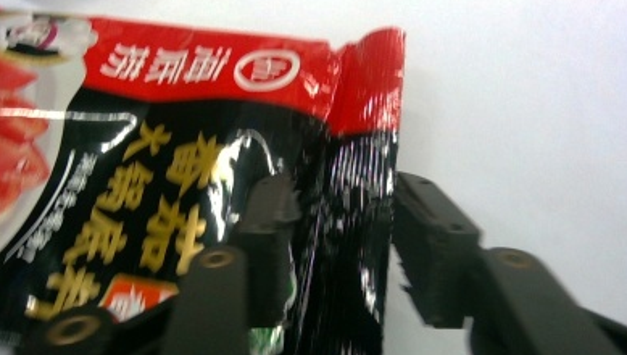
Question: how far away is the packet at [215, 173] from the camera in this shot
I need it in mm.
Answer: 106 millimeters

Question: With pixel [165, 278] as zero, what's the depth of pixel [323, 154] in mm?
Answer: 23 millimeters

Question: Farther one, pixel [131, 126] or pixel [276, 305]?
Answer: pixel [131, 126]

Question: I'd like the distance from the camera to pixel [74, 87]. I need it in mm.
Answer: 142 millimeters

